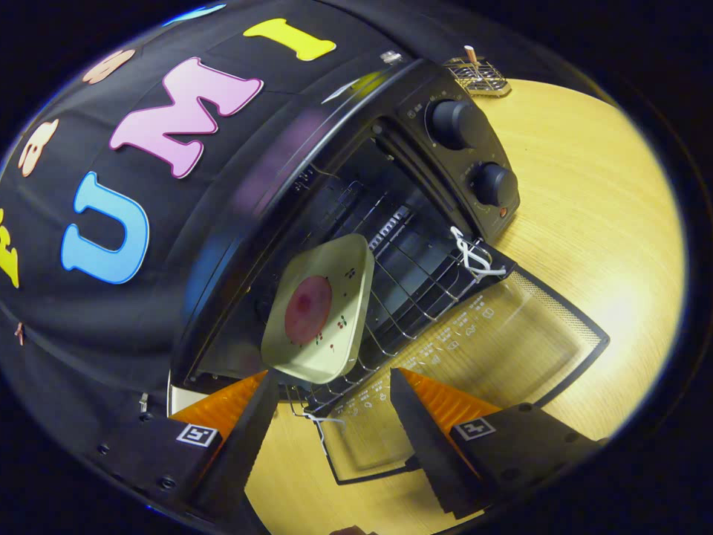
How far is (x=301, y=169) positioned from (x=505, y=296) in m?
0.189

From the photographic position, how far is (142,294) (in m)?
0.502

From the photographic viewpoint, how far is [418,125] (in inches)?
4.17

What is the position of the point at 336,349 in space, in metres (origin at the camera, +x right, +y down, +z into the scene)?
(-0.014, 0.071, 0.174)

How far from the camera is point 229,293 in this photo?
117 millimetres

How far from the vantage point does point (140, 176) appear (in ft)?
1.267

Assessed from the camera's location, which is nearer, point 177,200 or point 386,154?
point 386,154

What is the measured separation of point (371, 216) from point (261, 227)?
0.213 metres

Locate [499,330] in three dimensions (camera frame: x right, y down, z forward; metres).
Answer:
(0.121, 0.058, 0.173)

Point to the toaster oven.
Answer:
[368, 186]

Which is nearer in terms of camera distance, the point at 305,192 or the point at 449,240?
the point at 305,192

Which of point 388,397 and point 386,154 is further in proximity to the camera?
point 388,397

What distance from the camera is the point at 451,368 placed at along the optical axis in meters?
0.185

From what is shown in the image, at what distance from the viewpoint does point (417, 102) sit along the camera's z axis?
0.315 feet

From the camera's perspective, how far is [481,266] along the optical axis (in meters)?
0.158

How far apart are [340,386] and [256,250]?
0.531 ft

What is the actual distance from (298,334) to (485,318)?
0.169 meters

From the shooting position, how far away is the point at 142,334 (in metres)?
0.531

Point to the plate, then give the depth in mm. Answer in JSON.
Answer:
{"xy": [349, 299], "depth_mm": 189}
